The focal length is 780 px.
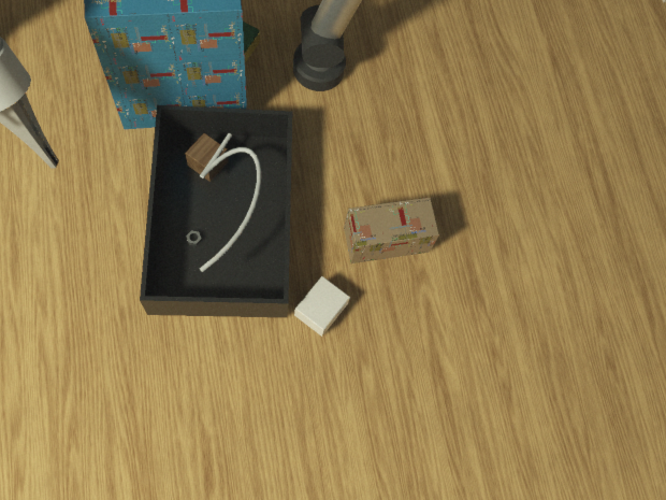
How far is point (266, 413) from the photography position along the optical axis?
109.4 cm

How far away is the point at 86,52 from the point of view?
1.266m

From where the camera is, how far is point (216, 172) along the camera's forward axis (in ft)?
3.938

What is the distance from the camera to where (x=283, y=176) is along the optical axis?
3.989 feet

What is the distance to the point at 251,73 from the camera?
127.8 centimetres

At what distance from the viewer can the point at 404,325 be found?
1153mm

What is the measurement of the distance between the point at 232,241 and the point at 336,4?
1.192 feet

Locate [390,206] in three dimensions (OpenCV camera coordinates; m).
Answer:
(0.084, -0.063, 1.134)

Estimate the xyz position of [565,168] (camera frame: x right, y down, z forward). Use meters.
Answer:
(0.380, -0.133, 1.265)

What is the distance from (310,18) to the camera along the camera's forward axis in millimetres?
1181

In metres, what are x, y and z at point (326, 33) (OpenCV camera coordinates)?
(-0.010, -0.320, 1.158)

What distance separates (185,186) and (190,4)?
1.004ft

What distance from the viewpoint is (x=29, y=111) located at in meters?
0.919

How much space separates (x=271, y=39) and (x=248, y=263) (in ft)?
1.305

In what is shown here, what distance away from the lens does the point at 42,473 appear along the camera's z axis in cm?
104.4
